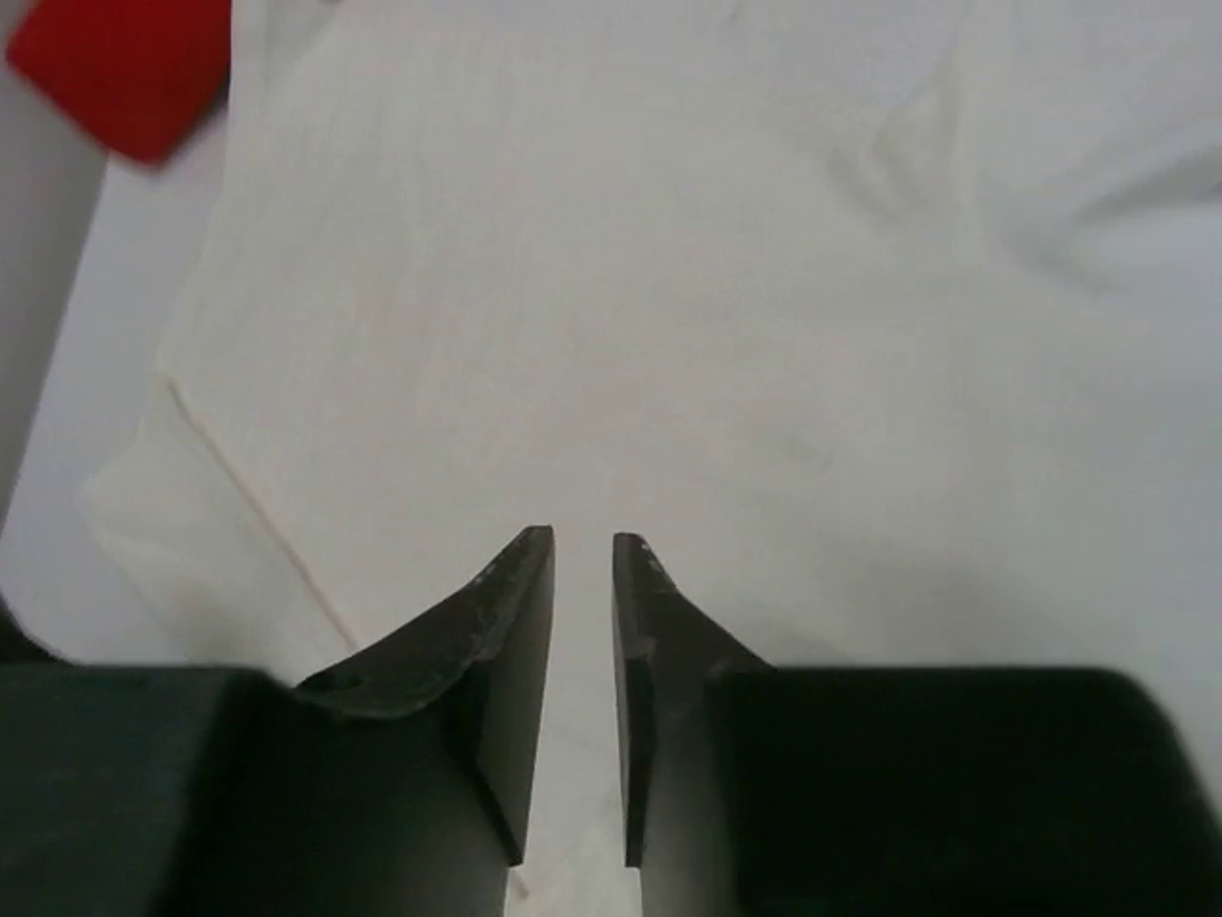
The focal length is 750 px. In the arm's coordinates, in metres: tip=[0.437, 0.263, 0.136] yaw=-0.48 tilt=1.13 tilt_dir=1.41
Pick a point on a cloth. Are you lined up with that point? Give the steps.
Cloth: pixel (631, 249)
Going straight down, the gripper lands at: (800, 565)
Error right in the picture ~ -0.064 m
Error up in the picture ~ 0.126 m
Picture right, in the arm's axes = (cos(yaw), sin(yaw)) = (cos(-0.48), sin(-0.48)) = (0.887, -0.462)
Picture up, in the arm's axes = (-sin(yaw), cos(yaw)) = (0.462, 0.887)
Move = error right * picture right + error up * picture up = -0.064 * (0.887, -0.462) + 0.126 * (0.462, 0.887) = (0.001, 0.141) m
New position = tip + move = (0.437, 0.263) + (0.001, 0.141) = (0.438, 0.404) m
Distance to move = sqrt(0.001**2 + 0.141**2) = 0.141 m
Lined up (within 0.02 m)? 0.141 >= 0.02, so no
